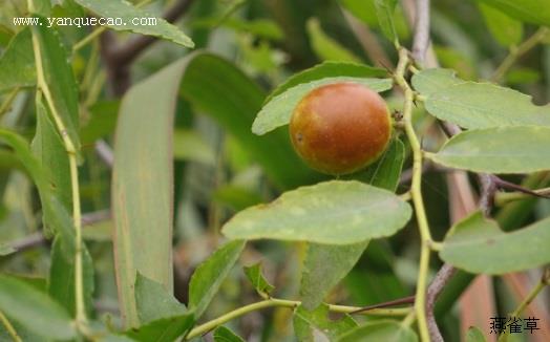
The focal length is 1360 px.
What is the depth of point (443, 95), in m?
0.283
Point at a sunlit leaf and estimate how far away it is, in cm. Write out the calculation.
Position in the image: (323, 214)
Endpoints: (225, 225), (409, 208)
Span in the image = sqrt((409 - 225)^2 + (225 - 208)^2) = 185 px
True span ≈ 3.3 cm
Depth = focal length * true span / span in the image = 1360 * 3.3 / 185 = 24.3 cm
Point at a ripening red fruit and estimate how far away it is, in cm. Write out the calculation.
Position in the image: (340, 128)
Endpoints: (291, 137), (389, 118)
Span in the image = sqrt((389 - 291)^2 + (137 - 118)^2) = 100 px
True span ≈ 2.0 cm
Depth = focal length * true span / span in the image = 1360 * 2.0 / 100 = 27.2 cm
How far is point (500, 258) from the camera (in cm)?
22.9
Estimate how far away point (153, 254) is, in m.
0.317
